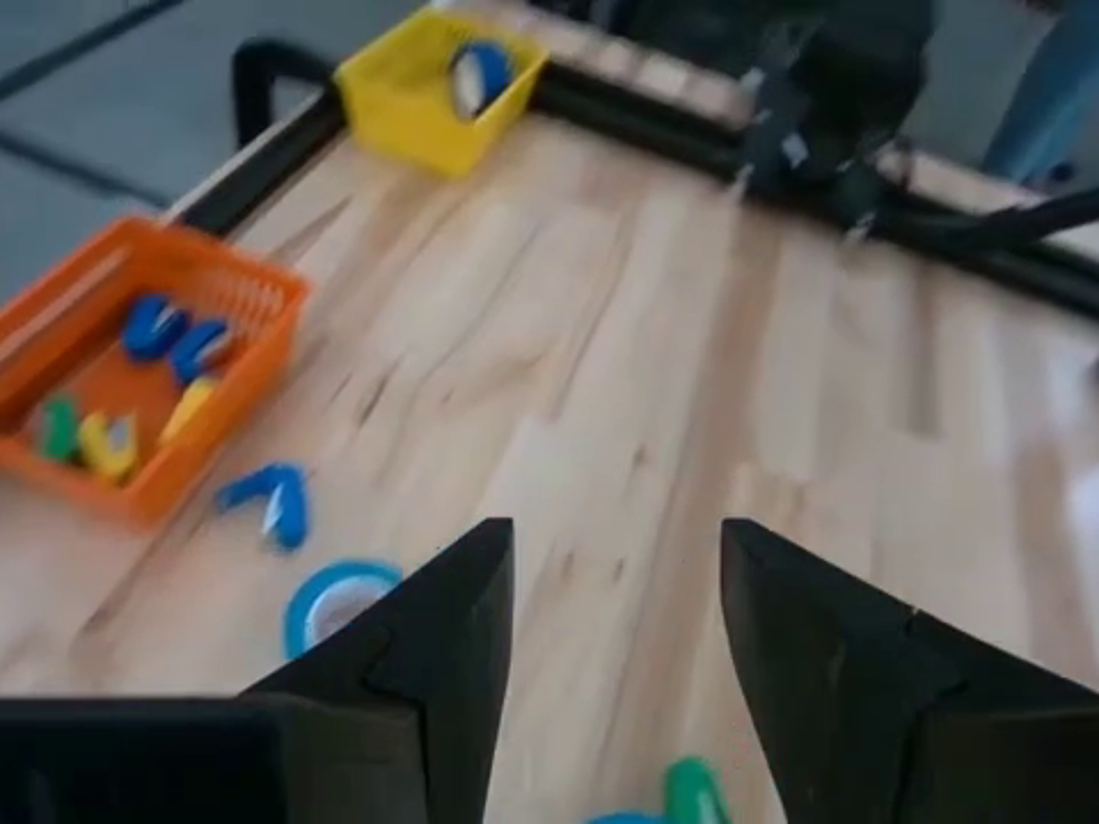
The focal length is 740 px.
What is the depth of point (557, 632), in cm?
35.9
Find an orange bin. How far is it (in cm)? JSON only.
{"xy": [42, 353], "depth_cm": 36.5}
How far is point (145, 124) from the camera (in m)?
1.854
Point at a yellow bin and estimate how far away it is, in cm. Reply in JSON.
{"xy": [378, 69], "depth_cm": 57.1}
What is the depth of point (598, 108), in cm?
65.1
